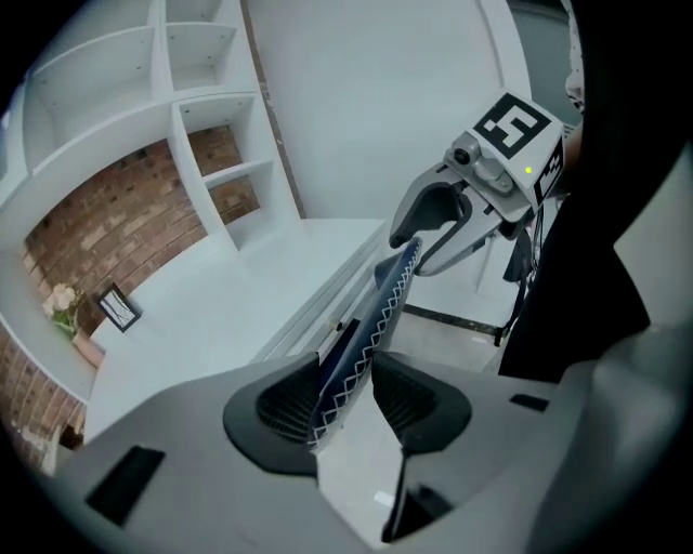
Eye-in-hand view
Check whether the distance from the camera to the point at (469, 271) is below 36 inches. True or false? True
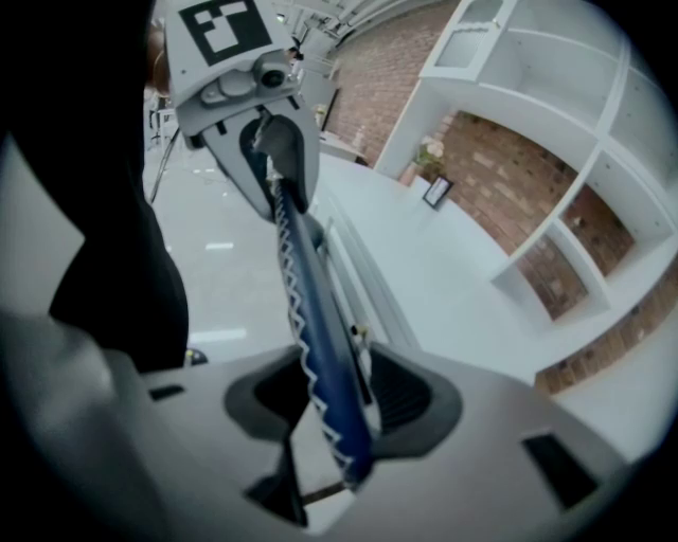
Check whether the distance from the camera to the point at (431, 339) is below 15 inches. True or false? True
